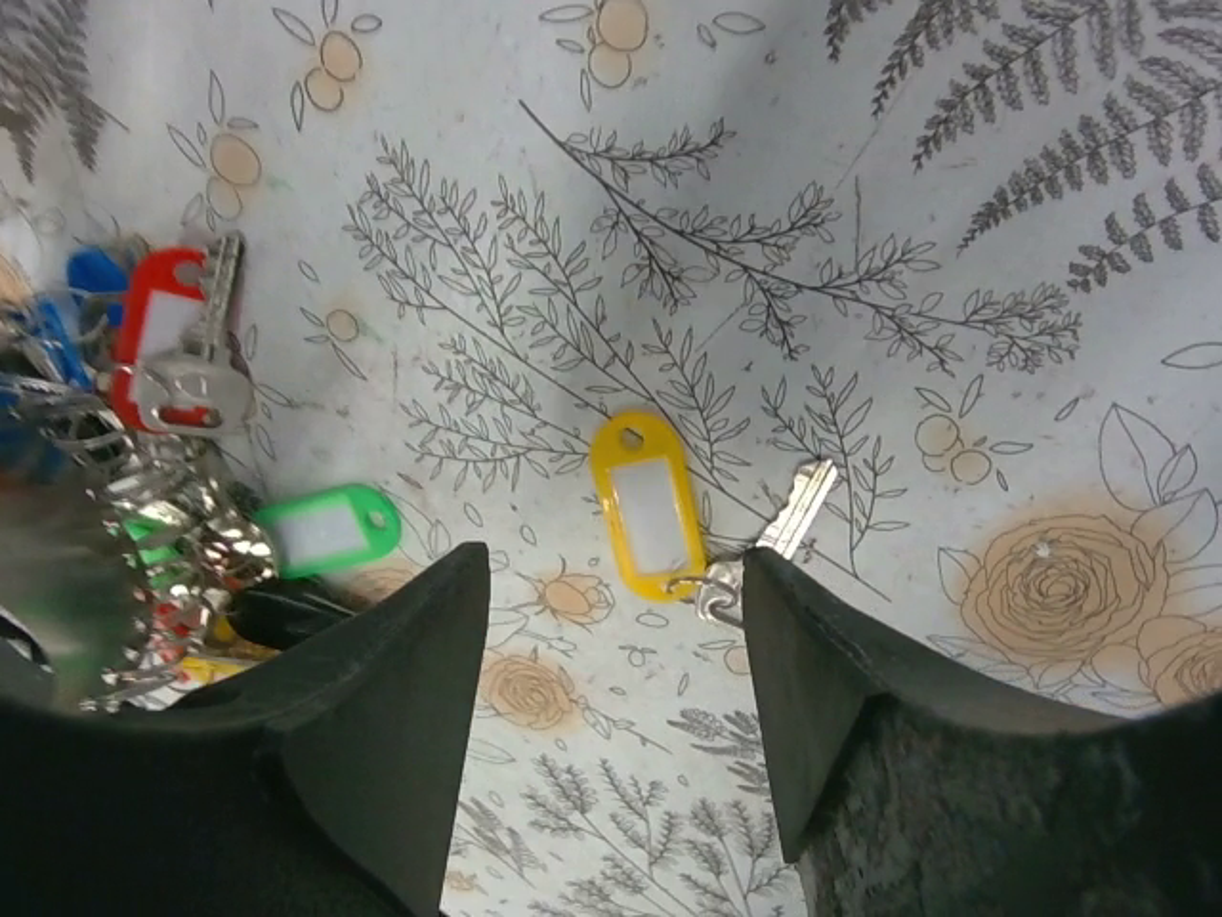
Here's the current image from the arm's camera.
width of the glossy plastic tag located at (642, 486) more than 5 cm? Answer: no
Could you work out how the key located at (718, 593) must move to reach the glossy plastic tag located at (642, 486), in terms of the camera's left/right, up/down and forward/back? Roughly is fine. Answer: 2 cm left, then 3 cm up, then 1 cm back
